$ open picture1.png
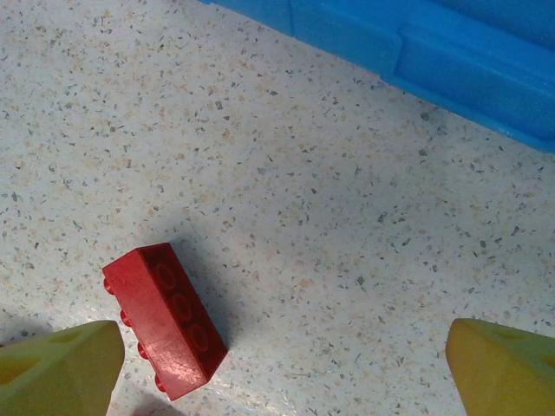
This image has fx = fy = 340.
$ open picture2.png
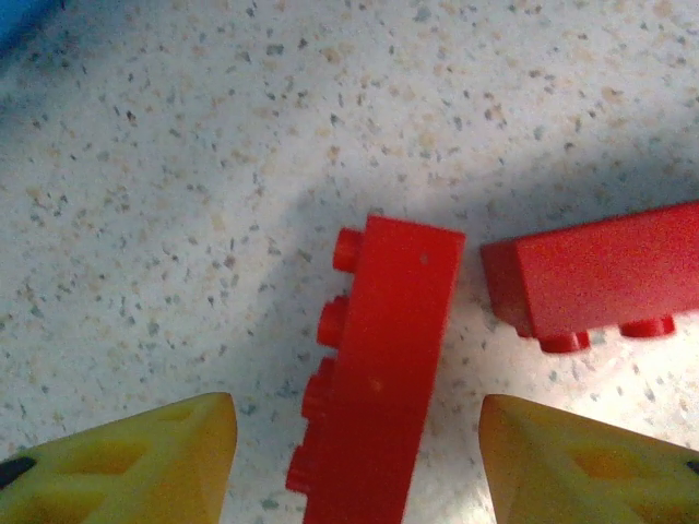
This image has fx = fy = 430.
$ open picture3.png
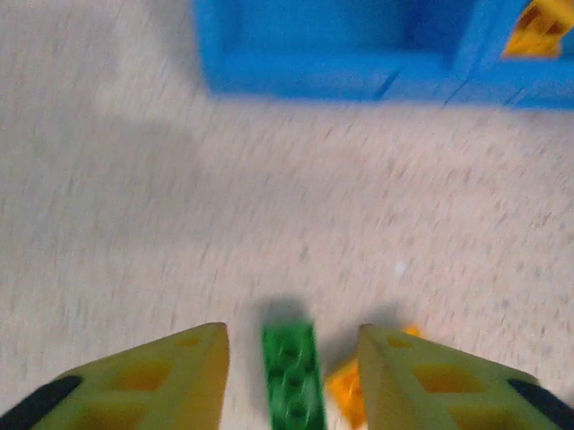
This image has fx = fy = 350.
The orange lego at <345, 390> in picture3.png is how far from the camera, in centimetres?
Relative to the camera, the orange lego at <345, 390> in picture3.png sits at a depth of 20 cm.
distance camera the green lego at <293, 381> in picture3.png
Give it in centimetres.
Judging by eye, the green lego at <293, 381> in picture3.png is 19 cm from the camera.
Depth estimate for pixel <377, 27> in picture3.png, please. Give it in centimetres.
The camera's distance to pixel <377, 27> in picture3.png comes out to 26 cm.
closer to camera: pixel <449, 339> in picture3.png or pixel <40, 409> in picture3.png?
Comparing how far pixel <449, 339> in picture3.png and pixel <40, 409> in picture3.png are from the camera, the nearer is pixel <40, 409> in picture3.png.
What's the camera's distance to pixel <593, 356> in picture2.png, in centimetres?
In camera coordinates, pixel <593, 356> in picture2.png has a depth of 11 cm.
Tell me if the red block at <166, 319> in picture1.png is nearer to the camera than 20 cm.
Yes.
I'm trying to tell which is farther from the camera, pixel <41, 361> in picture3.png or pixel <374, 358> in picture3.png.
Of pixel <41, 361> in picture3.png and pixel <374, 358> in picture3.png, the more distant from the viewpoint is pixel <41, 361> in picture3.png.
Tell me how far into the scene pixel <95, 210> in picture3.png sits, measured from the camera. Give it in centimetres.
Looking through the camera, pixel <95, 210> in picture3.png is about 23 cm away.
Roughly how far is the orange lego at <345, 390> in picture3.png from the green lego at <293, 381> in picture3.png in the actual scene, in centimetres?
As the crow flies, the orange lego at <345, 390> in picture3.png to the green lego at <293, 381> in picture3.png is 3 cm.
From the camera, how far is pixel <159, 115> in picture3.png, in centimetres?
Seen from the camera, pixel <159, 115> in picture3.png lies at a depth of 25 cm.
